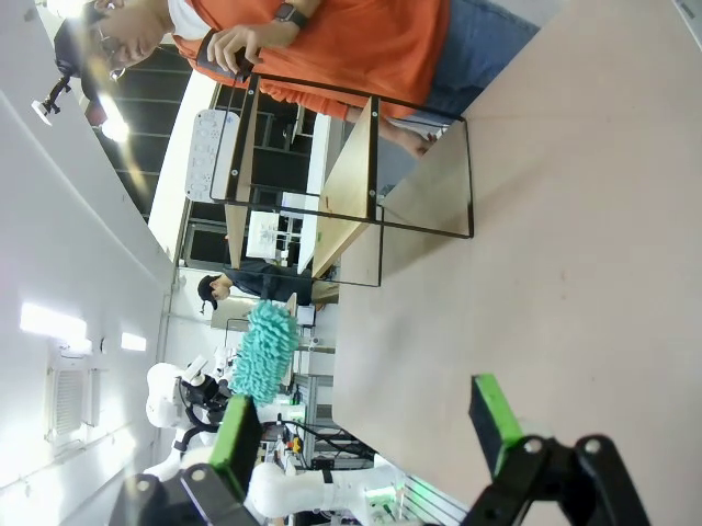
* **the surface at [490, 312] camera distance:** 0.5 m
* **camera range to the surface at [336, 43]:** 0.6 m
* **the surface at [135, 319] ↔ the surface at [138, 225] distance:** 1.1 m
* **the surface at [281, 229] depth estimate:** 5.3 m
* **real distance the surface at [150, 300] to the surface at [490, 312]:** 5.0 m
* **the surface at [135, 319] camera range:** 4.1 m
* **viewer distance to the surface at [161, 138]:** 5.2 m
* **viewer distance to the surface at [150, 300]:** 4.7 m
